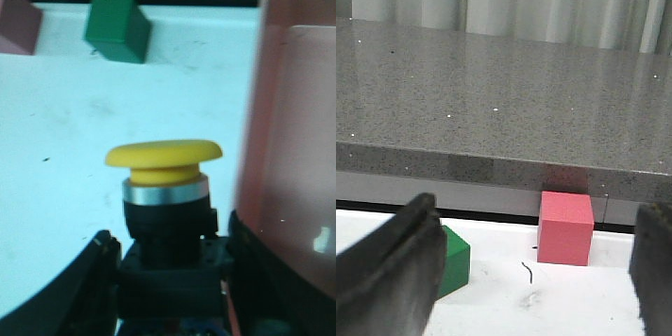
Need depth of the surface at (602, 3) from the camera. Answer in a sentence.
Answer: The surface at (602, 3) is at a depth of 108 centimeters.
Between the surface at (367, 304) and the surface at (517, 112), which is nearer the lens? Answer in a sentence.
Answer: Between the surface at (367, 304) and the surface at (517, 112), the nearer to the camera turns out to be the surface at (367, 304).
Need the farther of the surface at (558, 7) and the surface at (515, 165) from the camera. Answer in a sentence.
Answer: From the camera's viewpoint, the farther of the surface at (558, 7) and the surface at (515, 165) is the surface at (558, 7).
From where the camera is, is the pink cube located at (566, 226) the more distant one compared to the surface at (639, 119)?
Answer: No.
How far apart are the surface at (602, 3) and the pink cube located at (566, 226) in real space, point to point? Answer in a sentence.
Answer: distance from the surface at (602, 3) to the pink cube located at (566, 226) is roughly 74 centimeters
What distance is the surface at (654, 306) from the camera at? Answer in a sentence.
Answer: The surface at (654, 306) lies at roughly 10 centimeters from the camera.
